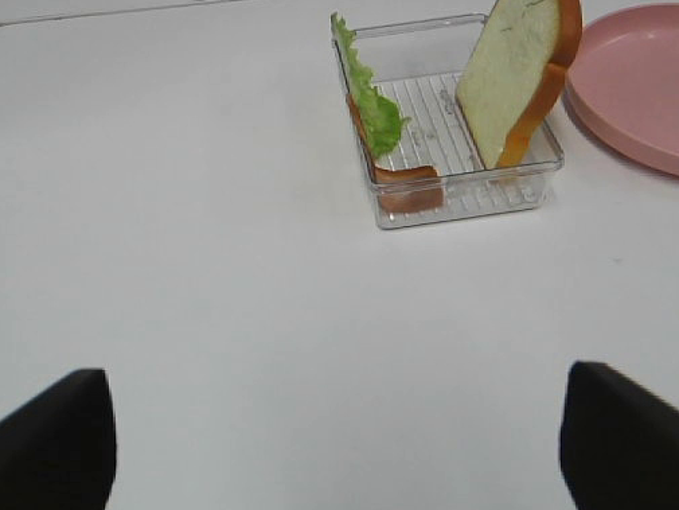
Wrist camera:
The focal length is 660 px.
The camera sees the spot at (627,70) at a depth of 57 cm.
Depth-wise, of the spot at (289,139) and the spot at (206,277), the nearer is the spot at (206,277).
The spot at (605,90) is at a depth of 55 cm.
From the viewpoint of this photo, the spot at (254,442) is 38 cm away.
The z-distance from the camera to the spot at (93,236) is 48 cm.
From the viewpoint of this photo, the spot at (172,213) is 49 cm away.
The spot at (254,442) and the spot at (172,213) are 19 cm apart.
